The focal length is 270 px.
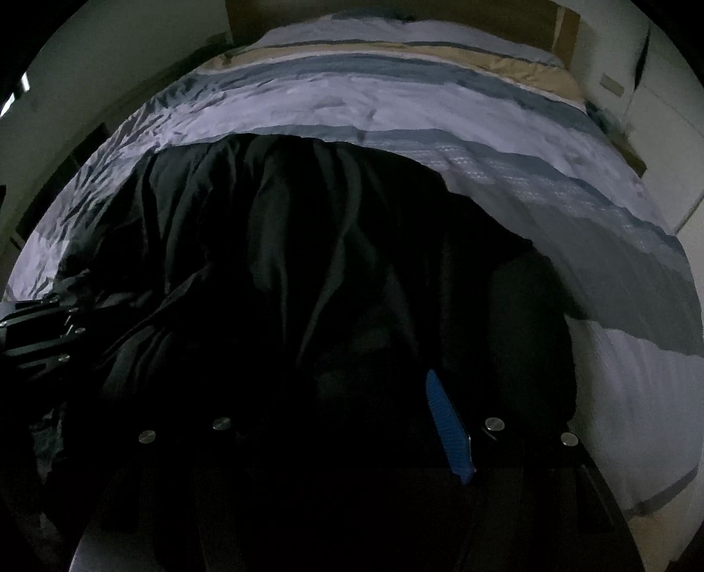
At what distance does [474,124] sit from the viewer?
0.355 meters

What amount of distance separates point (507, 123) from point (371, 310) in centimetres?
49.3

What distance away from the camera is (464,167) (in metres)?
0.287

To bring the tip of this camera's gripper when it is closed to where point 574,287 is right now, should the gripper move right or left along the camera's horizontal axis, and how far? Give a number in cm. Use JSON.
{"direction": "right", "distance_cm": 21.1}

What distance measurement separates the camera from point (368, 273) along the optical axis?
0.134 metres

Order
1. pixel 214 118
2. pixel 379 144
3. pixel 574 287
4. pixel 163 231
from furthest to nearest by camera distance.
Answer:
pixel 214 118 > pixel 379 144 > pixel 574 287 > pixel 163 231

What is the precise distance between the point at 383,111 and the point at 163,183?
0.377 metres

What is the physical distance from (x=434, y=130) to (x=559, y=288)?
0.943 ft

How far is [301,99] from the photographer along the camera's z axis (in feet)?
1.411

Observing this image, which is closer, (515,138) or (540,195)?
(540,195)

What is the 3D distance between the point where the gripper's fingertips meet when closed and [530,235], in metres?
0.232

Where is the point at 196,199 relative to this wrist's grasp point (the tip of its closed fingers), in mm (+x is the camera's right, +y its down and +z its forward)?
(-104, -101, 12)

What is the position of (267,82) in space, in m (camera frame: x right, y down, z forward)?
(-0.246, -0.594, 0.526)

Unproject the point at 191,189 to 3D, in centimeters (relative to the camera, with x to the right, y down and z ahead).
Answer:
(-10.8, -7.2, 14.1)

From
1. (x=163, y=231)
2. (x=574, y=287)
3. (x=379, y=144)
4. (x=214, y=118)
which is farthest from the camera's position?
(x=214, y=118)

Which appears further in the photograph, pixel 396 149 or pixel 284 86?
pixel 284 86

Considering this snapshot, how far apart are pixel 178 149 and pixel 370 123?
0.983 feet

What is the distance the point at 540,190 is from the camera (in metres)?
0.269

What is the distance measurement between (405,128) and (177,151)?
1.037 ft

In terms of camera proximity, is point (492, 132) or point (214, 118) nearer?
point (492, 132)

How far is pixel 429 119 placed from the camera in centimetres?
35.9

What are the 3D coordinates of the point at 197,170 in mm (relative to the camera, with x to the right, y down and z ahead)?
(-108, -88, 143)

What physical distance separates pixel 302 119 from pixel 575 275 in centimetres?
45.6

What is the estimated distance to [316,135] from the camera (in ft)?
1.128

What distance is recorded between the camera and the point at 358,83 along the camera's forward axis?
467 mm

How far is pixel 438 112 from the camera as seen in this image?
374 millimetres
